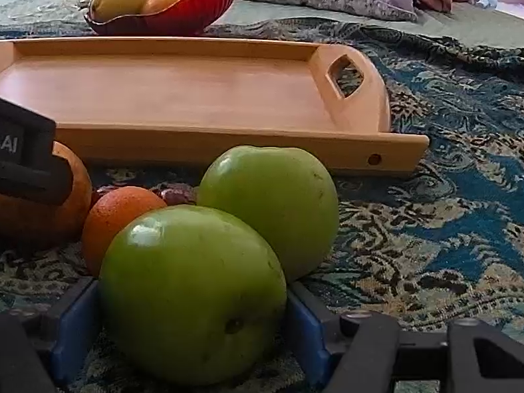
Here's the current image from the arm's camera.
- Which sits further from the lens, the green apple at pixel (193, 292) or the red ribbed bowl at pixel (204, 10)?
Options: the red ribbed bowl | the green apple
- the red ribbed bowl
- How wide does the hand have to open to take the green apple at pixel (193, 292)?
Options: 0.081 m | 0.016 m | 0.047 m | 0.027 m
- 0.047 m
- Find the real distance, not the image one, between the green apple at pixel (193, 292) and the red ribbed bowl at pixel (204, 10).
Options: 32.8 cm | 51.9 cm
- 51.9 cm
